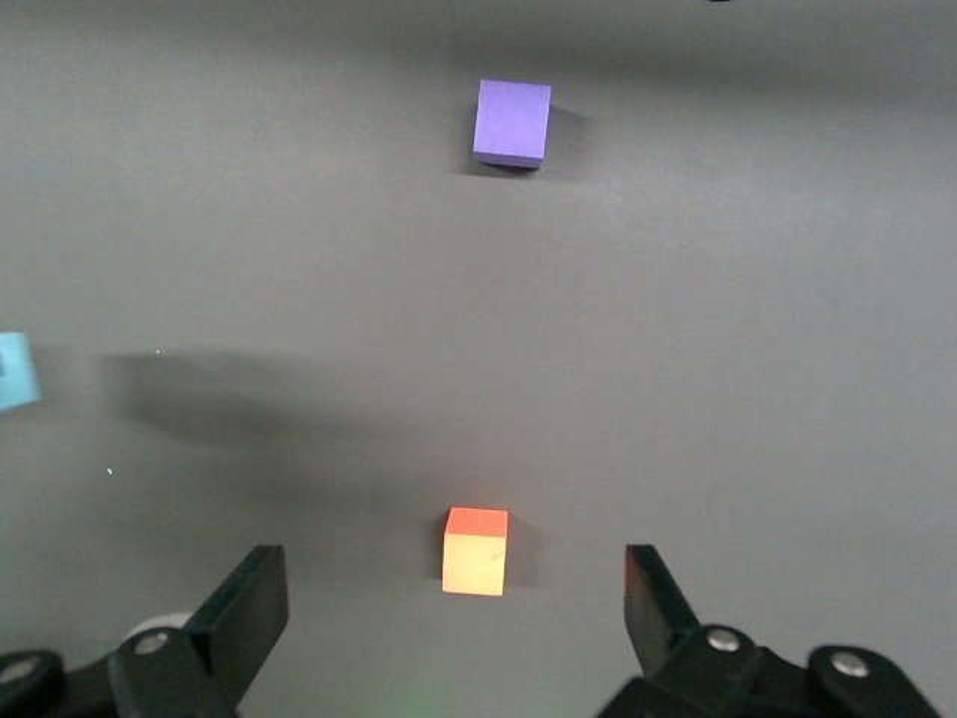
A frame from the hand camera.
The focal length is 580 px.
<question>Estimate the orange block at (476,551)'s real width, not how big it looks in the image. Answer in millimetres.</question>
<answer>61 mm</answer>
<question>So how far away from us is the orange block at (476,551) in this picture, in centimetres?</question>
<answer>56.6 cm</answer>
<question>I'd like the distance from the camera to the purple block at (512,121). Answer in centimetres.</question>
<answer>49.4 cm</answer>
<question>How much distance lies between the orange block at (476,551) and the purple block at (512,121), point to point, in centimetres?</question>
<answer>39.9 cm</answer>
